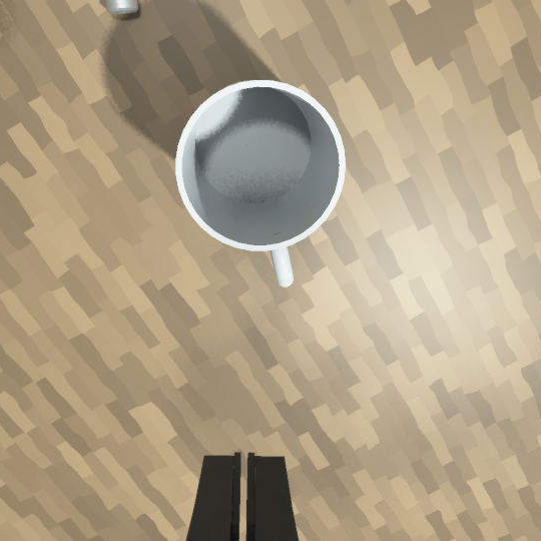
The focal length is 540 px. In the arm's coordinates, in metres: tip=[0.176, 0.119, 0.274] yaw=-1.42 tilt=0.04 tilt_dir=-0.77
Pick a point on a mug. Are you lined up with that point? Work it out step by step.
Mug: pixel (260, 167)
Going straight down, the gripper lands at: (236, 214)
Error right in the picture ~ 0.016 m
Error up in the picture ~ 0.034 m
Picture right, in the arm's axes = (cos(yaw), sin(yaw)) = (cos(-1.42), sin(-1.42)) = (0.150, -0.989)
Picture up, in the arm's axes = (-sin(yaw), cos(yaw)) = (0.989, 0.150)
Move = error right * picture right + error up * picture up = 0.016 * (0.150, -0.989) + 0.034 * (0.989, 0.150) = (0.036, -0.011) m
Goal = tip + move = (0.176, 0.119) + (0.036, -0.011) = (0.212, 0.108) m
Distance to move = sqrt(0.036**2 + (-0.011)**2) = 0.038 m
Lined up (within 0.02 m)? 0.038 >= 0.02, so no
